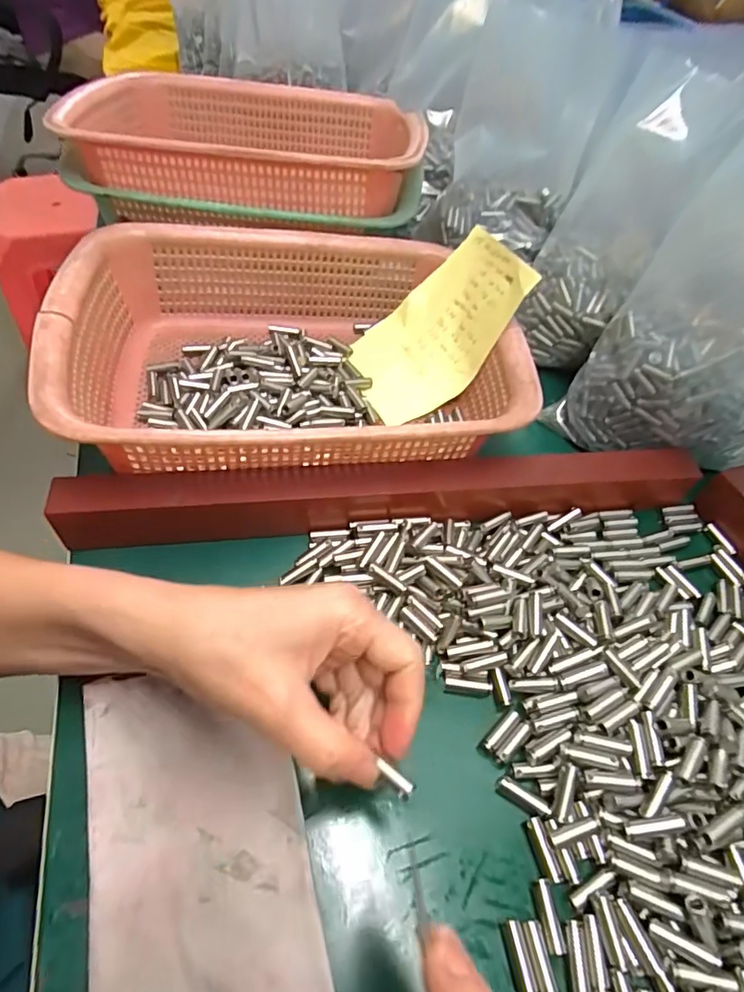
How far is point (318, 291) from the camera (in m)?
0.326
